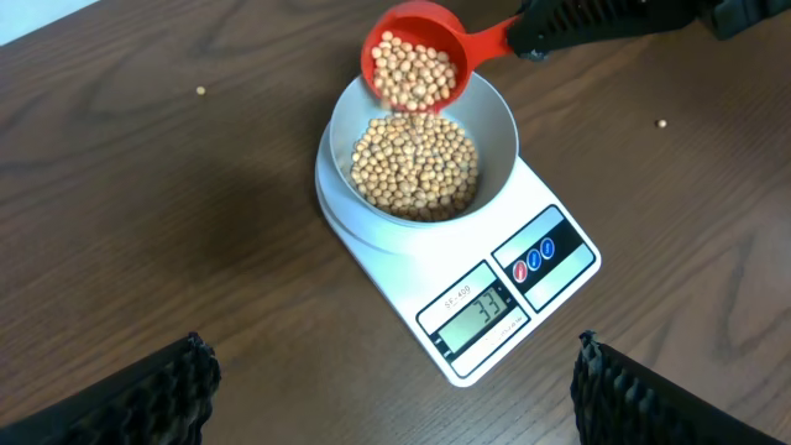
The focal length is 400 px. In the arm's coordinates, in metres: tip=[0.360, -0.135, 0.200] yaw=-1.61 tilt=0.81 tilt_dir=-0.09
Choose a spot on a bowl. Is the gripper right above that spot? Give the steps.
Bowl: pixel (478, 110)
Where the gripper would land: (379, 367)
Error right in the image: about 0.064 m
Error up in the image: about 0.170 m
Image right, in the arm's axes = (cos(yaw), sin(yaw)) = (cos(-1.61), sin(-1.61)) = (-0.039, -0.999)
Image up, in the arm's axes = (-sin(yaw), cos(yaw)) = (0.999, -0.039)
Move = error right * image right + error up * image up = 0.064 * (-0.039, -0.999) + 0.170 * (0.999, -0.039) = (0.167, -0.071) m
Goal = tip + move = (0.360, -0.135) + (0.167, -0.071) = (0.527, -0.206) m
Distance to move = sqrt(0.167^2 + (-0.071)^2) = 0.181 m
Lined up (within 0.02 m)? 0.181 >= 0.02, so no
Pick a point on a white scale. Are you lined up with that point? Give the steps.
White scale: pixel (473, 289)
Where the gripper would land: (379, 367)
Error right in the image: about 0.066 m
Error up in the image: about 0.054 m
Image right, in the arm's axes = (cos(yaw), sin(yaw)) = (cos(-1.61), sin(-1.61)) = (-0.039, -0.999)
Image up, in the arm's axes = (-sin(yaw), cos(yaw)) = (0.999, -0.039)
Move = error right * image right + error up * image up = 0.066 * (-0.039, -0.999) + 0.054 * (0.999, -0.039) = (0.051, -0.068) m
Goal = tip + move = (0.360, -0.135) + (0.051, -0.068) = (0.411, -0.203) m
Distance to move = sqrt(0.051^2 + (-0.068)^2) = 0.085 m
Lined up (within 0.02 m)? 0.085 >= 0.02, so no
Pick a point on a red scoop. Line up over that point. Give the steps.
Red scoop: pixel (418, 20)
Where the gripper would land: (379, 367)
Error right in the image: about 0.014 m
Error up in the image: about 0.177 m
Image right, in the arm's axes = (cos(yaw), sin(yaw)) = (cos(-1.61), sin(-1.61)) = (-0.039, -0.999)
Image up, in the arm's axes = (-sin(yaw), cos(yaw)) = (0.999, -0.039)
Move = error right * image right + error up * image up = 0.014 * (-0.039, -0.999) + 0.177 * (0.999, -0.039) = (0.176, -0.021) m
Goal = tip + move = (0.360, -0.135) + (0.176, -0.021) = (0.536, -0.156) m
Distance to move = sqrt(0.176^2 + (-0.021)^2) = 0.177 m
Already lined up (within 0.02 m)? 0.177 >= 0.02, so no
